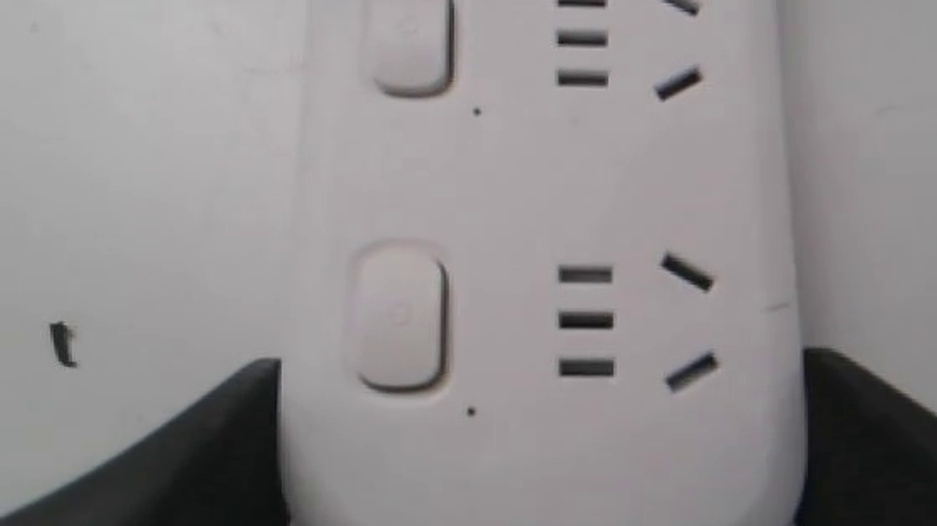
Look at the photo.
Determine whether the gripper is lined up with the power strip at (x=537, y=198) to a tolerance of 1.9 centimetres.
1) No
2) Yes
1
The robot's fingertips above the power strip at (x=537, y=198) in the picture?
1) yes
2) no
2
